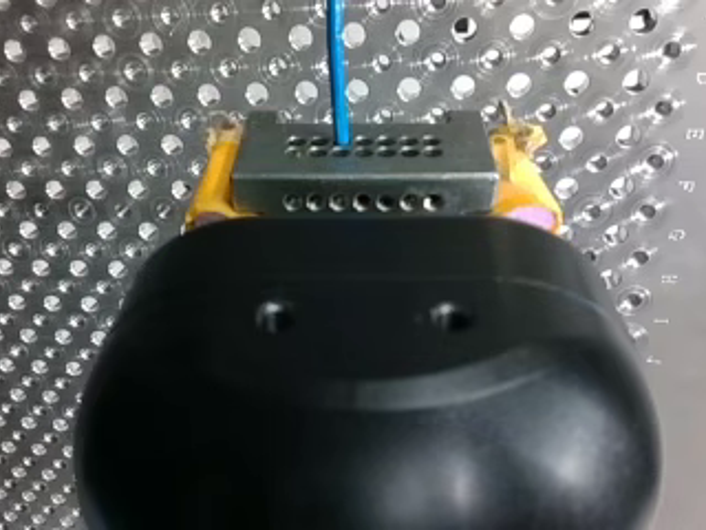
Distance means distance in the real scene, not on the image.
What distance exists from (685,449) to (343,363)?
296 mm

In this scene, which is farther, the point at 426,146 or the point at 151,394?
the point at 426,146

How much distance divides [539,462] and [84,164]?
0.27 meters

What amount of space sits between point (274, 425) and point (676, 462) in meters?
0.31

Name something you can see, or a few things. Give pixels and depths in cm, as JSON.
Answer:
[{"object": "connector", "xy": [362, 166], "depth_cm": 12.0}]

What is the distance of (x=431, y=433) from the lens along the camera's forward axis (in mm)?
68

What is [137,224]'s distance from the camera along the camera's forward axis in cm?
30.0

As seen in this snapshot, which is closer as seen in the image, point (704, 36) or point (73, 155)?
point (704, 36)

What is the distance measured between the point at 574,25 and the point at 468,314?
0.624ft

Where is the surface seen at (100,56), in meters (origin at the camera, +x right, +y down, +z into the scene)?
(-0.101, -0.084, 0.265)

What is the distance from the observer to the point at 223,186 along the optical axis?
0.413ft

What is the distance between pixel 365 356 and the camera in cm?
7.3

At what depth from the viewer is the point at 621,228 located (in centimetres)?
26.7

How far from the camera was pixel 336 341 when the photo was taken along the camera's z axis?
0.245 ft

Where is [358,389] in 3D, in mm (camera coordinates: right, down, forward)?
(1, 13, 69)

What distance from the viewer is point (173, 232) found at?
0.30m

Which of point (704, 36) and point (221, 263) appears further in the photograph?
point (704, 36)

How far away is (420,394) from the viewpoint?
0.07 metres
